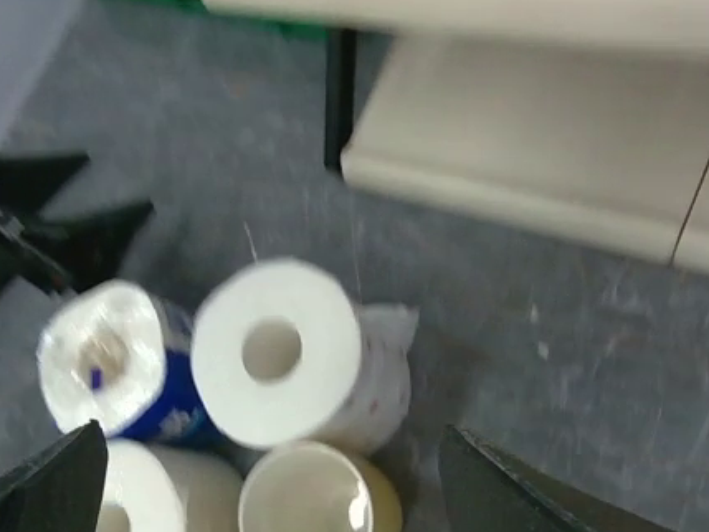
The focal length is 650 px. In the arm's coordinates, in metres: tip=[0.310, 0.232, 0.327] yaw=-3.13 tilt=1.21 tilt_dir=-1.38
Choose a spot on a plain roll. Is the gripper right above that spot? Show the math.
Plain roll: pixel (167, 529)
Where the gripper would land: (476, 512)
Gap right in the picture ≈ -0.168 m
Gap up in the picture ≈ -0.010 m
Picture right, in the arm's axes = (cos(yaw), sin(yaw)) = (cos(-3.13), sin(-3.13)) = (-1.000, -0.012)
Picture up, in the arm's axes = (-sin(yaw), cos(yaw)) = (0.012, -1.000)
Move = gap right · picture right + gap up · picture up = -0.168 · (-1.000, -0.012) + (-0.010) · (0.012, -1.000) = (0.168, 0.012) m
Goal = tip + move = (0.310, 0.232) + (0.168, 0.012) = (0.478, 0.244) m
Distance to move = √(0.168² + 0.012²) = 0.168 m
Lined up (within 0.02 m)? 0.168 ≥ 0.02, so no
